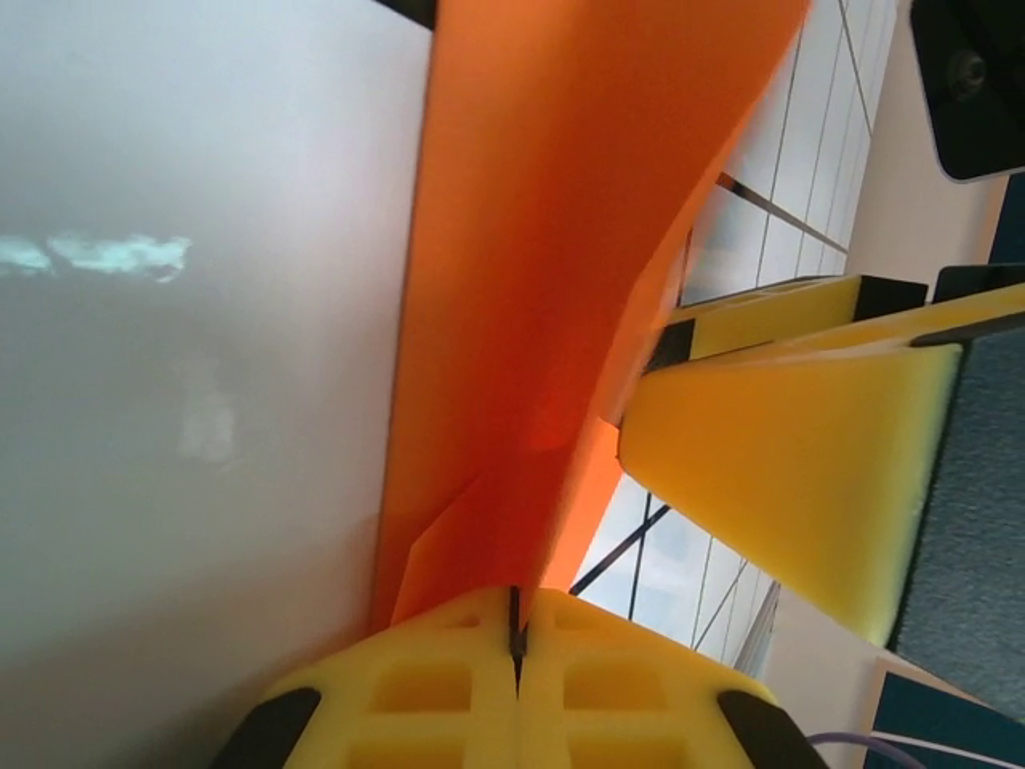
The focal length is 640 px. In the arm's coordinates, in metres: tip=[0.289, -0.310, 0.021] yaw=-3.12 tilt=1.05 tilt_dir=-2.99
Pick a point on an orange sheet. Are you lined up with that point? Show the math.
Orange sheet: at (585, 119)
Going straight down, the gripper lands at: (451, 592)
Offset right in the image ≈ 0.026 m
Offset up in the image ≈ 0.069 m
Image right, in the arm's axes = (cos(yaw), sin(yaw)) = (cos(-3.12), sin(-3.12)) = (-1.000, -0.022)
Image up, in the arm's axes = (-sin(yaw), cos(yaw)) = (0.022, -1.000)
Move = offset right * image right + offset up * image up = 0.026 * (-1.000, -0.022) + 0.069 * (0.022, -1.000) = (-0.024, -0.070) m
New position = tip + move = (0.289, -0.310) + (-0.024, -0.070) = (0.265, -0.380) m
Distance to move = sqrt((-0.024)^2 + (-0.070)^2) = 0.074 m
Lined up (within 0.02 m)? 0.074 >= 0.02, so no
